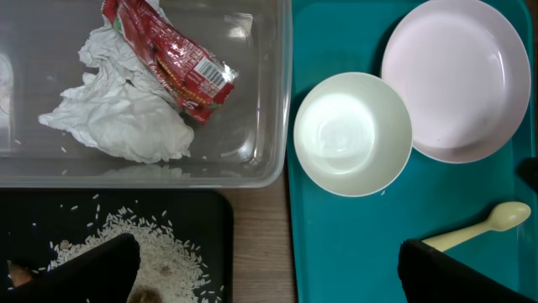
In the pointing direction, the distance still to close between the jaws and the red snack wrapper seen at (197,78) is 19.5cm.
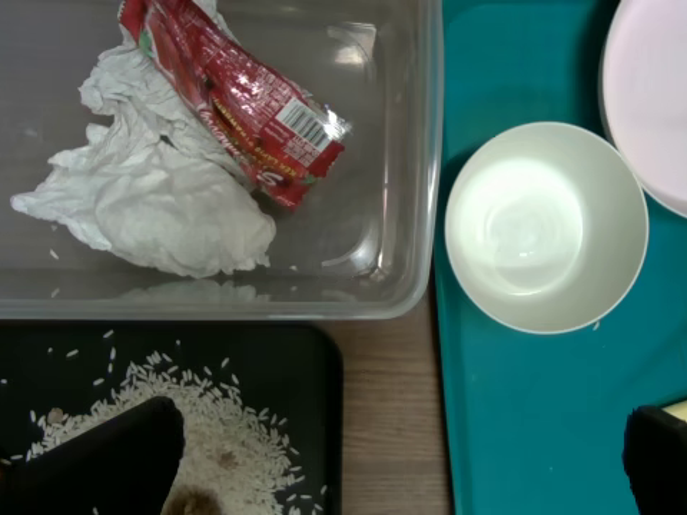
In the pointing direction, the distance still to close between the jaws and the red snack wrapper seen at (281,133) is 19.5cm.
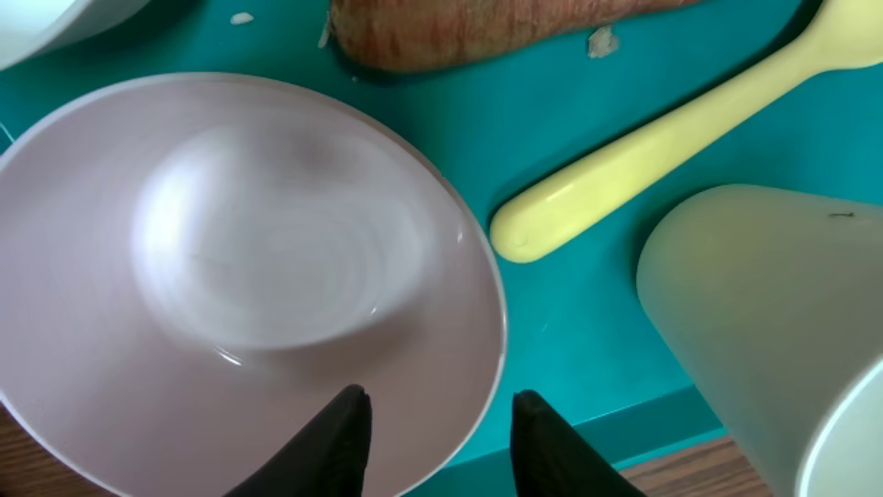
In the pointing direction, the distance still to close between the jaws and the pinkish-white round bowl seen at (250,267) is 4.7cm.
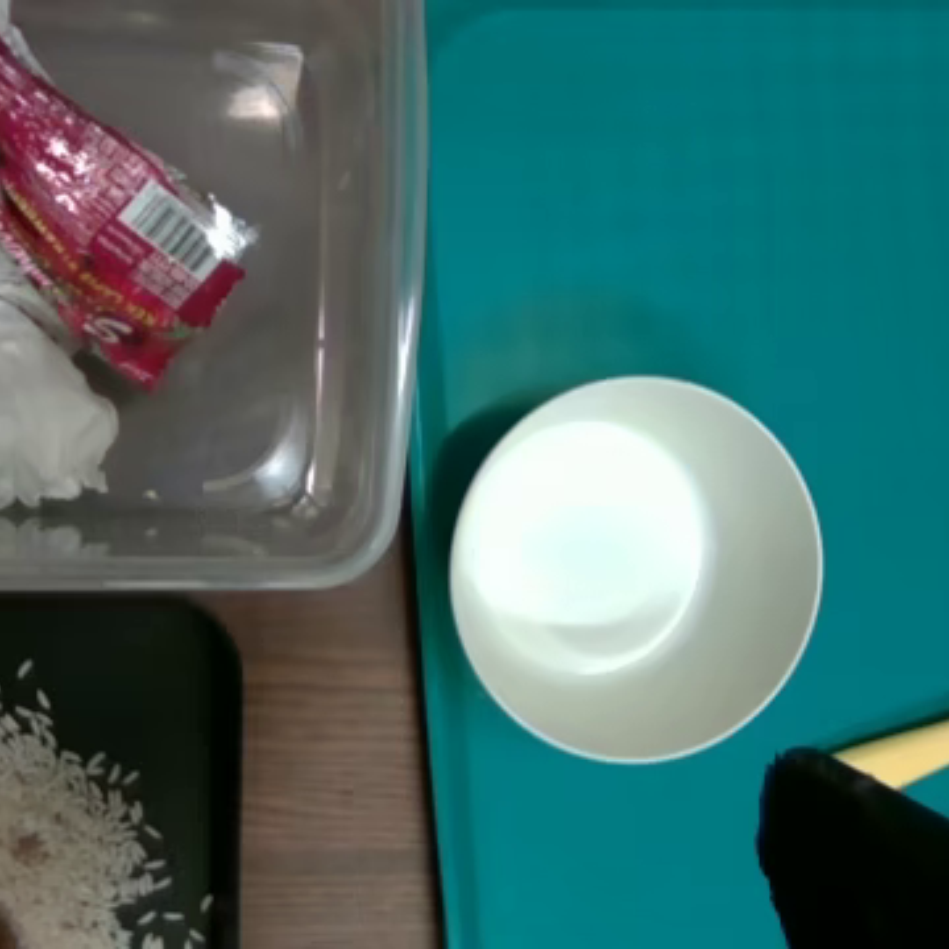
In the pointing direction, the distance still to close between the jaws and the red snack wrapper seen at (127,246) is 19.5cm.
